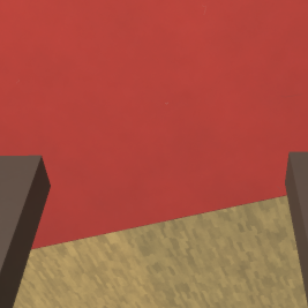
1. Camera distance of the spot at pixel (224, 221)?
Close to 57.0 inches.
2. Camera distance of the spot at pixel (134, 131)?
Close to 12.8 inches.
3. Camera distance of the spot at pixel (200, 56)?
Close to 11.3 inches.
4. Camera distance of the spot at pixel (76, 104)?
Close to 12.7 inches.
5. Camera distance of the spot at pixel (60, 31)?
Close to 11.8 inches.
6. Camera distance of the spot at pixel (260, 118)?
Close to 11.8 inches.
